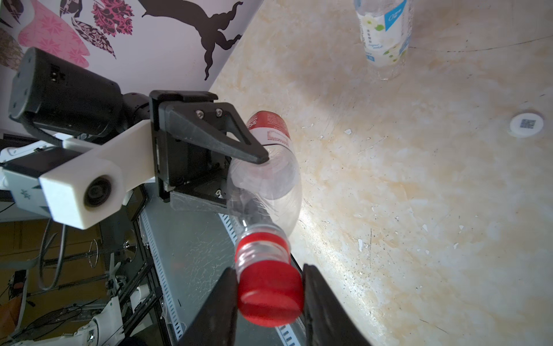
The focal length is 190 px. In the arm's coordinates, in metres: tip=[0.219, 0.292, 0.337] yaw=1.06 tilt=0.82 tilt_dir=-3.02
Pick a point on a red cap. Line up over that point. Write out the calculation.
Red cap: at (269, 286)
Spot straight below the gripper: (271, 276)
Error right in the image ~ 0.008 m
Error up in the image ~ 0.002 m
Image right, in the arm's axes = (cos(yaw), sin(yaw)) = (cos(1.06), sin(1.06)) = (0.489, 0.872)
Image up, in the arm's axes = (-sin(yaw), cos(yaw)) = (-0.872, 0.489)
Move = error right * image right + error up * image up = 0.008 * (0.489, 0.872) + 0.002 * (-0.872, 0.489) = (0.002, 0.008) m
New position = tip + move = (0.219, 0.292) + (0.002, 0.008) = (0.221, 0.300) m
Distance to move = sqrt(0.002**2 + 0.008**2) = 0.008 m
Lined up already (within 0.02 m)? 0.008 < 0.02, so yes
